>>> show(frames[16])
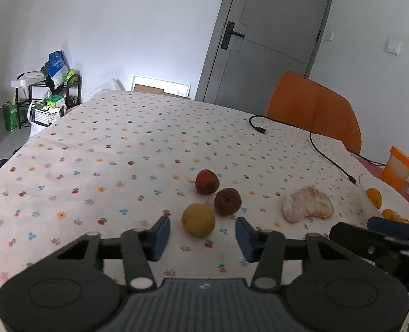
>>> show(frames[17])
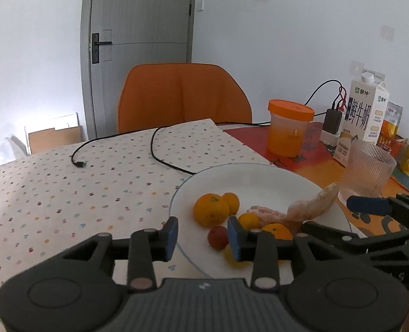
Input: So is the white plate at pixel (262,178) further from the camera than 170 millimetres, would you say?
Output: Yes.
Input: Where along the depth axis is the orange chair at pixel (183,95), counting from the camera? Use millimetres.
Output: 715 millimetres.
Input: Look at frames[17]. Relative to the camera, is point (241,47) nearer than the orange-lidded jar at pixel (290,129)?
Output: No.
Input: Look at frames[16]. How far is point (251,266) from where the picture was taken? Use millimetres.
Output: 154 millimetres.
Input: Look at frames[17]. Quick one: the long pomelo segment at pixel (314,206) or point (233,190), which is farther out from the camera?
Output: Point (233,190).
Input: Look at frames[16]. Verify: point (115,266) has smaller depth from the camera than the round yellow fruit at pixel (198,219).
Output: Yes.
